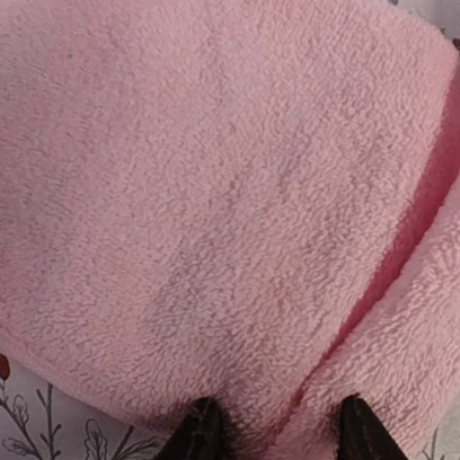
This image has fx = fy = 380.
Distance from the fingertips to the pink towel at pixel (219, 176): 7 centimetres.
